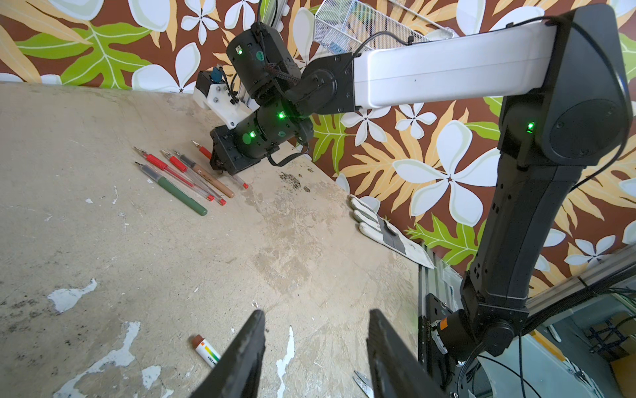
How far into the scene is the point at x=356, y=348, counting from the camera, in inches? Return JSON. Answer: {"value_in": 12.4}
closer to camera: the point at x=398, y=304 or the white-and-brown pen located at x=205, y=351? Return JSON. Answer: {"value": "white-and-brown pen located at x=205, y=351"}
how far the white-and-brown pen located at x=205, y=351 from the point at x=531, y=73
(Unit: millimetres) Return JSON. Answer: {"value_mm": 394}
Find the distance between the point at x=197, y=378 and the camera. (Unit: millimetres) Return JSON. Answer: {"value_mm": 205}
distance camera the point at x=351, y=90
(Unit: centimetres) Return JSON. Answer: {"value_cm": 25.0}
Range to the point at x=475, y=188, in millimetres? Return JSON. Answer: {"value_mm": 571}
